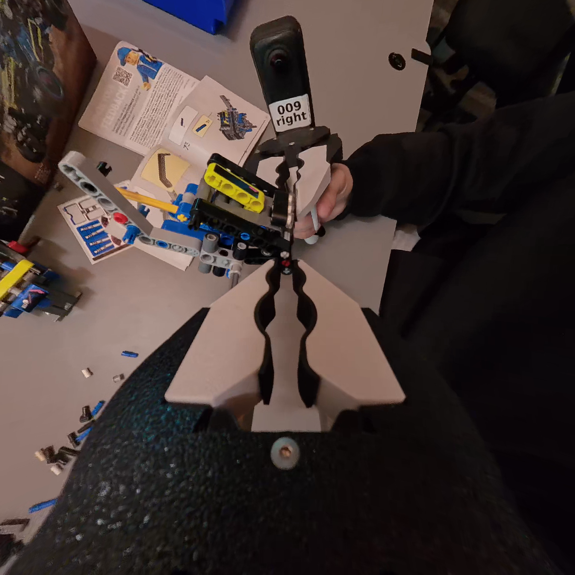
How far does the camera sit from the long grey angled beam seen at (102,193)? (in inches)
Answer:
4.1 in.
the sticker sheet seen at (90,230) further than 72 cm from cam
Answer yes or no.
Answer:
No.
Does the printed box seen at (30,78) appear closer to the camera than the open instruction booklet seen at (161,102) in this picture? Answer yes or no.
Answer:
Yes.
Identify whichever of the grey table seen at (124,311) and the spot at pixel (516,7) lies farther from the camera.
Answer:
The spot at pixel (516,7).
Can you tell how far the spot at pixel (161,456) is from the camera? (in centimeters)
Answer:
5.0 cm.
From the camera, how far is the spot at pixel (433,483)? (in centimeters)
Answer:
4.6 cm.
